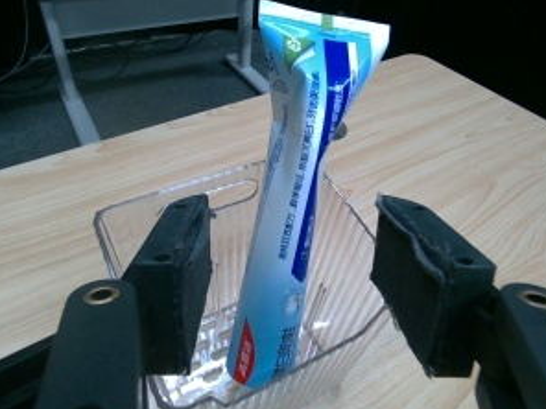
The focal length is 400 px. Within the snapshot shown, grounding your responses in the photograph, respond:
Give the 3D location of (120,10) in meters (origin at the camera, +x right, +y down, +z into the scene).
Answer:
(-0.559, -0.715, 1.441)

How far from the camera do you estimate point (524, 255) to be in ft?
1.08

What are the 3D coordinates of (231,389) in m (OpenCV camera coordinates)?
(-0.024, 0.108, 0.232)

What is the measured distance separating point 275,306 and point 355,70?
0.359 ft

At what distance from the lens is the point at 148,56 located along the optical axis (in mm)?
1866

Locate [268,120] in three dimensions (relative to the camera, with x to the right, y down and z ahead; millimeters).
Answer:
(-5, -90, 432)

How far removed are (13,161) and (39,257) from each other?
1233 mm

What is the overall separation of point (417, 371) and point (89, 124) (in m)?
1.42

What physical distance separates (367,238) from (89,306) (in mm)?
143

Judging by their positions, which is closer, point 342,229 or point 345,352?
point 345,352

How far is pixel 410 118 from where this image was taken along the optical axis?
458 millimetres

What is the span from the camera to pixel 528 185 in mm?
396

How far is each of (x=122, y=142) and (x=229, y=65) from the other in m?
1.61

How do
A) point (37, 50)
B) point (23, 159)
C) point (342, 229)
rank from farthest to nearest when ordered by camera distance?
point (37, 50) > point (23, 159) > point (342, 229)

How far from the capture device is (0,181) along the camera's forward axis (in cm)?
33.0

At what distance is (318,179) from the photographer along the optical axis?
0.565 ft

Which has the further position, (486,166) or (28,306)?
(486,166)

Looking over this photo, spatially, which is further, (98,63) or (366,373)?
(98,63)

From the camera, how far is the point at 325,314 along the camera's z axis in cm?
24.3

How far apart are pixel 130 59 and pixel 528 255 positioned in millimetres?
1867

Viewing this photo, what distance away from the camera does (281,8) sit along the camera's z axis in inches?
6.50

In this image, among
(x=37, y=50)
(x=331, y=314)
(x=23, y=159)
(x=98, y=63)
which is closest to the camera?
(x=331, y=314)

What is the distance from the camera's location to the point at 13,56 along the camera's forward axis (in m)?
1.61
